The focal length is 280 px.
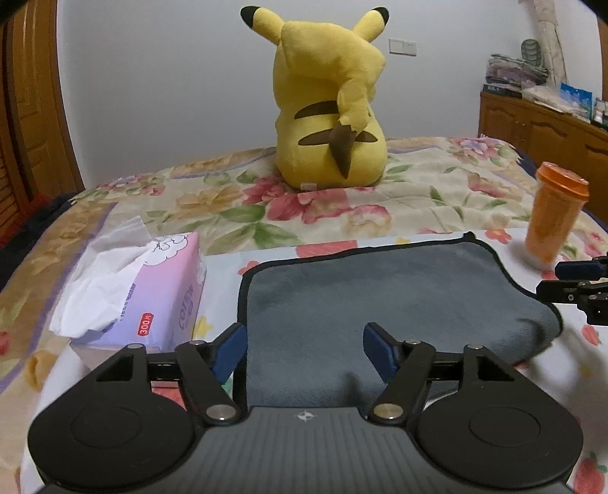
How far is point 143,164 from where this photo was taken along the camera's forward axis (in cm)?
134.3

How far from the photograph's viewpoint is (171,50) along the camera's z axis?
3.310 feet

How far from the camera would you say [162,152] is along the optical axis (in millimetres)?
1334

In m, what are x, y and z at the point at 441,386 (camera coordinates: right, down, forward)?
(0.098, 0.090, 0.176)

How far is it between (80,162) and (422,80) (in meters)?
2.10

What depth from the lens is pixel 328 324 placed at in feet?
0.76

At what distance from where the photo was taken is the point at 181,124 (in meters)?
1.27

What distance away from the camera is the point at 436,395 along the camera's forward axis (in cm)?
17.3

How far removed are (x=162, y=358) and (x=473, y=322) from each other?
23.4cm

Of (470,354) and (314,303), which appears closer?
(470,354)

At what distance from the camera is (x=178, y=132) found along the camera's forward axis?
50.79 inches

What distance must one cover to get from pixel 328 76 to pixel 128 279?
0.44m

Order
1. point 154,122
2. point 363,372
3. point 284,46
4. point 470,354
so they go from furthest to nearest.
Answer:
point 154,122
point 284,46
point 363,372
point 470,354

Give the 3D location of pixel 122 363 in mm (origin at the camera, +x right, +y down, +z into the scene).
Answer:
(-65, 35, 80)

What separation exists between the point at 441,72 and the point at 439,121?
0.33 meters

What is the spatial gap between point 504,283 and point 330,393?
0.740ft

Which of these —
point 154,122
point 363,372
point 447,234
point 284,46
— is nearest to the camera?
point 363,372

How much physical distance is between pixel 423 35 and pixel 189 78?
51.63 inches

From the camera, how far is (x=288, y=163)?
520 mm

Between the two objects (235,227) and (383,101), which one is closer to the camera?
(235,227)

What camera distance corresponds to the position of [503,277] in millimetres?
265

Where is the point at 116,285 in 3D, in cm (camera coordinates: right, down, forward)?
(-16.0, 1.9, 19.8)
